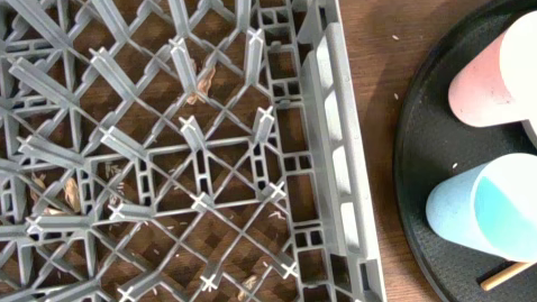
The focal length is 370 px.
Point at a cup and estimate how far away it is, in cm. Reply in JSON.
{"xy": [500, 208], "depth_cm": 31.0}
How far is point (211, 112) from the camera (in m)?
0.33
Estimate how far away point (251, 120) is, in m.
0.33
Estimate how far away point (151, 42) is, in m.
0.33
